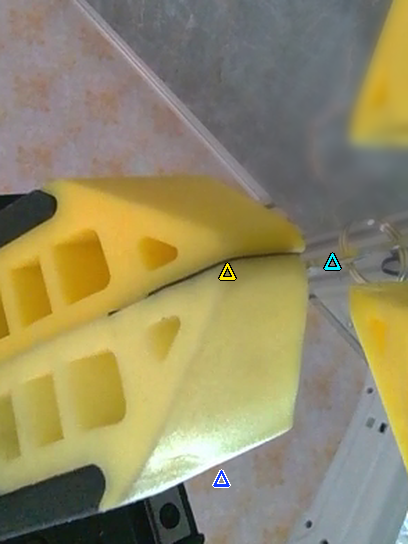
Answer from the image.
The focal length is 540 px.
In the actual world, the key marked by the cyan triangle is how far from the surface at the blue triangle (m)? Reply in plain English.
My estimate is 0.307 meters.
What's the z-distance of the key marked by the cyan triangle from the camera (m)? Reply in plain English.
Estimated at 0.686 meters.
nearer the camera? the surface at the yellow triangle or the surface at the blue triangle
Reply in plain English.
Going with the surface at the yellow triangle.
